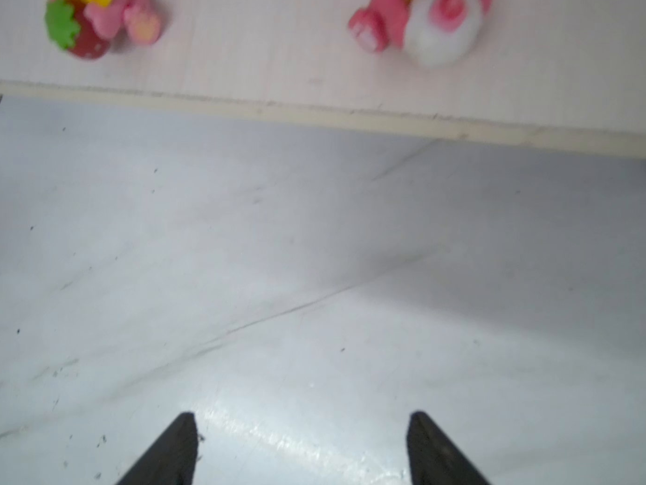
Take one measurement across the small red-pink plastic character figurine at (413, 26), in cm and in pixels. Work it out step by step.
True size ~ 4.4 cm
Endpoints: (348, 26), (481, 26)
Size in the image = 481 - 348 = 133 px
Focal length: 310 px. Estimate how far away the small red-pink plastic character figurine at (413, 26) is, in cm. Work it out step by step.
Distance = focal length * true size / size in the image = 310 * 4.4 / 133 = 10.3 cm
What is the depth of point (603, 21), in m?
0.10
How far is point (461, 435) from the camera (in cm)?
16.3
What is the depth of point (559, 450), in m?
0.15
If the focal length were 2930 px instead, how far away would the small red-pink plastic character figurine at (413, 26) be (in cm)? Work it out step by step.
Distance = focal length * true size / size in the image = 2930 * 4.4 / 133 = 96.9 cm
